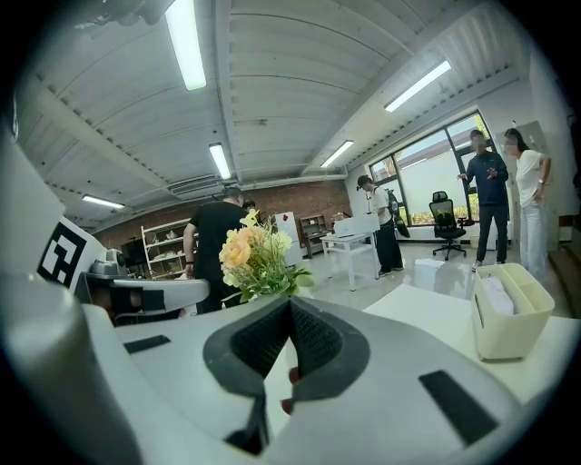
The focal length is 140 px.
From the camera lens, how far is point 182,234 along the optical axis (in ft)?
10.76

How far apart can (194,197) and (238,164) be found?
5.928 feet

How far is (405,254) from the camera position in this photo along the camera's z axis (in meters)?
2.31

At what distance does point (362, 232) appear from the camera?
1774 mm

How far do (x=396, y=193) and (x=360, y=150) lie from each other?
161.4 centimetres

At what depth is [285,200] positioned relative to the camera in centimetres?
418.5

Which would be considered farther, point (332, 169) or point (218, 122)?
point (332, 169)

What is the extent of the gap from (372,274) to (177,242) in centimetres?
474.4

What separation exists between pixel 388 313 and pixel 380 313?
2.4 centimetres

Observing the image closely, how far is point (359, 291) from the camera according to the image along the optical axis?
171.1 centimetres

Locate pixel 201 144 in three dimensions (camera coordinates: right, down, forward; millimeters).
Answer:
(-1557, -1498, 1914)

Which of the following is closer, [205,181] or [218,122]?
[218,122]

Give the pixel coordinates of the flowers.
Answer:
[251,254]

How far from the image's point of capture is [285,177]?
427.8cm

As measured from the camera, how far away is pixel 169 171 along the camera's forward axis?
7.332 ft

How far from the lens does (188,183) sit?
109.43 inches

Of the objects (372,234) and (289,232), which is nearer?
(372,234)

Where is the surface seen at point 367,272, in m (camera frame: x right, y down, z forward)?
(1.344, 0.740, 2.163)
